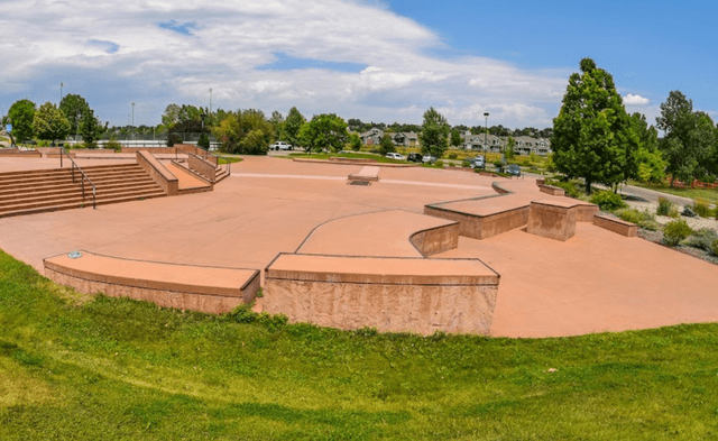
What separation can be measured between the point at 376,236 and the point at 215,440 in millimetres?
7566

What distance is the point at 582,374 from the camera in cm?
655

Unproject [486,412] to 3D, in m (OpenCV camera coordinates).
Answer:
(1.44, 2.17, 5.42)

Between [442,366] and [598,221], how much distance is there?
1443cm

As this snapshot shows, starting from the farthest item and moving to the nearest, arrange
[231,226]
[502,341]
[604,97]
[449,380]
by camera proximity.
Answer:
1. [604,97]
2. [231,226]
3. [502,341]
4. [449,380]

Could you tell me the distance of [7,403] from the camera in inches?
196

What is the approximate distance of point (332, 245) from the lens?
10.7 m

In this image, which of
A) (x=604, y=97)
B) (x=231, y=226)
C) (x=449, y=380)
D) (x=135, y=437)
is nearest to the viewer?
(x=135, y=437)

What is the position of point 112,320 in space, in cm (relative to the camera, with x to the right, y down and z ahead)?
(-383, 155, 745)

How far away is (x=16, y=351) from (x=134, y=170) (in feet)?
49.5

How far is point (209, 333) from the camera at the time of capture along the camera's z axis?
7.21 meters

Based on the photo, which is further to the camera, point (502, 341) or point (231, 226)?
point (231, 226)

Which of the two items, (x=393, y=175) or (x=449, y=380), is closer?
(x=449, y=380)

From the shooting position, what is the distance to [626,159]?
110 ft

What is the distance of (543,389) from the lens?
6109 mm

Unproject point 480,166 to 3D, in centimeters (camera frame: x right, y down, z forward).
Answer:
(1231, -545, 4841)

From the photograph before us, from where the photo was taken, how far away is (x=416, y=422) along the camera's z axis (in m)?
5.29

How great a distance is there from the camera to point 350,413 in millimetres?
5457

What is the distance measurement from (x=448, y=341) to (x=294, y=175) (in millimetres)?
23980

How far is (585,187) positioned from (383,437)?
3997cm

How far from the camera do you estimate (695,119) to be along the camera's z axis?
189 feet

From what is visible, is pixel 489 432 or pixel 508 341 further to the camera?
pixel 508 341

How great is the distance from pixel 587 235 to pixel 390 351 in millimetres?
12405
